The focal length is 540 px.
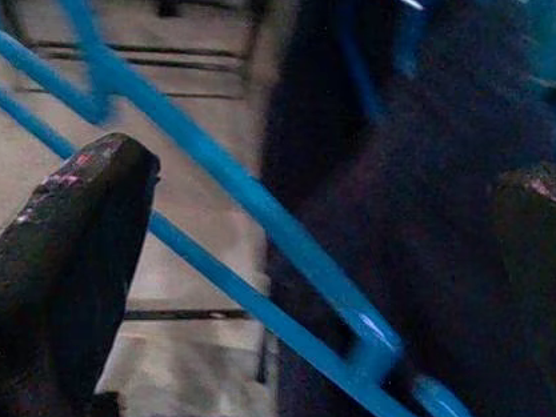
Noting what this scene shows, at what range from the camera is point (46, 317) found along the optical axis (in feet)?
0.208

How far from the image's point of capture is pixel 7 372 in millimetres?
62

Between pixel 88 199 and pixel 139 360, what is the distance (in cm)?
81.9

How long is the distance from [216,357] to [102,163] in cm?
81.4

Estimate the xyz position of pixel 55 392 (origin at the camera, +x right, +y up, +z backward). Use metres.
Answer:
(-0.028, -0.023, -0.070)

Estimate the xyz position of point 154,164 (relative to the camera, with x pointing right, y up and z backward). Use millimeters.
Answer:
(-23, 8, -101)

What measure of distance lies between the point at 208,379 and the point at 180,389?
0.143 ft

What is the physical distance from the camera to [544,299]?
8.7cm

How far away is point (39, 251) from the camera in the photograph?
0.066 meters

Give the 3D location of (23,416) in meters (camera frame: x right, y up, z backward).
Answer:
(-0.030, -0.025, -0.066)

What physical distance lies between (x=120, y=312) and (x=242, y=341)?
819mm

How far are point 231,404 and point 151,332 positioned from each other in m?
0.169

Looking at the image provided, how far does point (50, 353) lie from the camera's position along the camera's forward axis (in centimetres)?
6.6

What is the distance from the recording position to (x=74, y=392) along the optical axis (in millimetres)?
73

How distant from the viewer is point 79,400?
0.075 meters

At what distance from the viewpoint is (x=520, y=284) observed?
0.093m

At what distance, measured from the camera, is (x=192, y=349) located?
2.832ft
